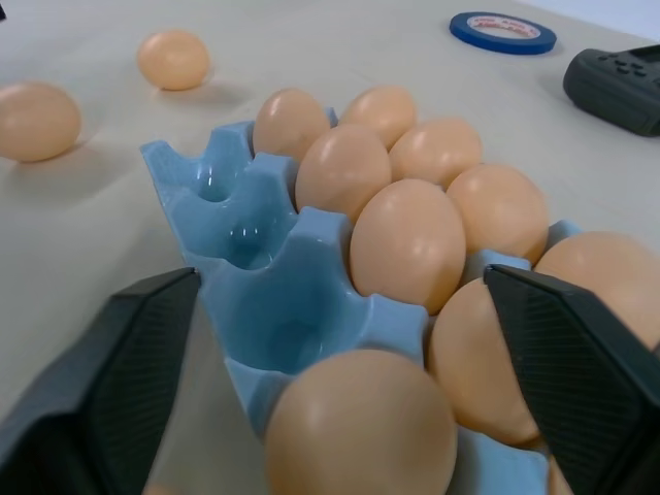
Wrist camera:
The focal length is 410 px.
Q: What's the camera-distance offset of the spot at <522, 47> beyond the egg at <361, 422> (mm)? Digits only.
A: 346
Q: What's the camera-distance offset of the spot at <350, 250> beyond the spot at <339, 423> (mm)? Digits only.
A: 60
Q: What's the camera-distance offset of the spot at <165, 185> beyond the spot at <471, 463> (mm)? Digits only.
A: 72
Q: What's the camera-distance offset of the spot at <391, 136> beyond the spot at <494, 456> (mm)? Digits only.
A: 117
Q: How far is it from the egg at <361, 422> over to the spot at <471, 463> (mm)? Digits only.
A: 34
Q: If you measured straight from the spot at <522, 47> to the spot at <494, 456> with a ruler, what would you get (mm)? Digits only.
A: 461
Q: How far from the spot at <339, 423> is the spot at <350, 250> (mm)? Digits only.
A: 71
Q: How far is it from the spot at <165, 185> over to the spot at <391, 136> (mm)? Digits only.
A: 117
